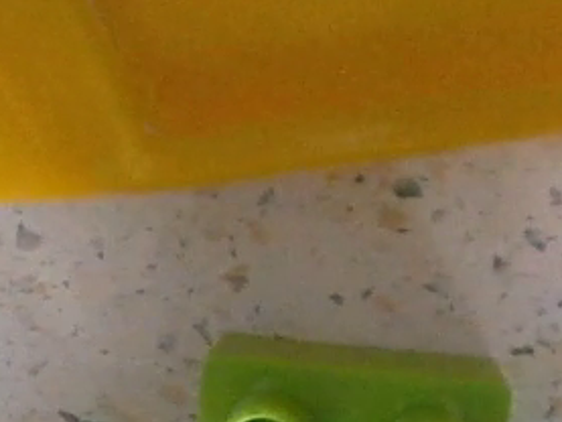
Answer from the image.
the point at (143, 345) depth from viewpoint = 0.090 m
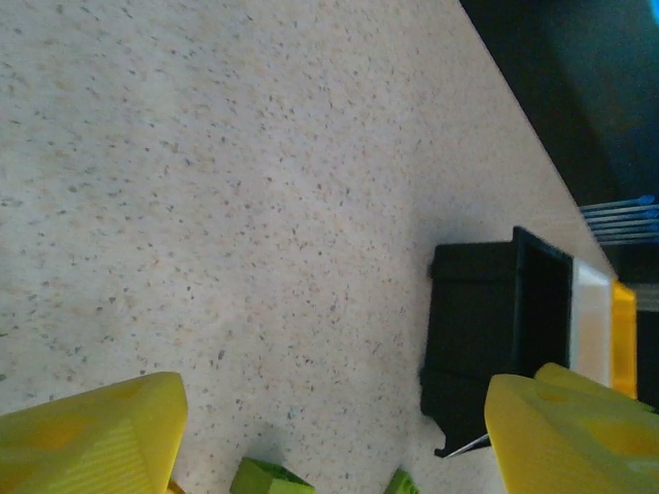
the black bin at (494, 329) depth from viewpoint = 0.296 m
